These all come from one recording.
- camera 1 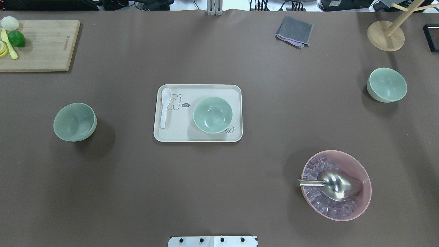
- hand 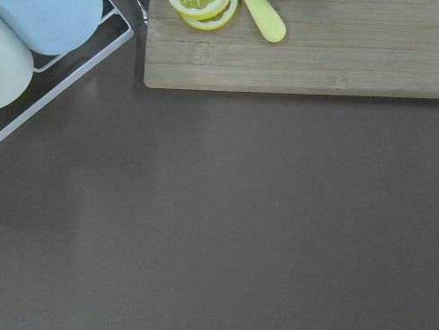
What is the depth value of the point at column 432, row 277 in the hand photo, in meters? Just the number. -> 0.386
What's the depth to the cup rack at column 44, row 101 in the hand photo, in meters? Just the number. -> 0.416
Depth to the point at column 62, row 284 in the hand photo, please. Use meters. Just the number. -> 0.402
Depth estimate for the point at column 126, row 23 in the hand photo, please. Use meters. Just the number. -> 0.416
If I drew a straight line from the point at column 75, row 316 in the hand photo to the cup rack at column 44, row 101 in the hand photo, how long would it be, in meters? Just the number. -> 0.210
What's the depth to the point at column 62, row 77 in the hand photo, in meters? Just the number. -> 0.418
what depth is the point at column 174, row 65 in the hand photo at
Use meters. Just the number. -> 0.403
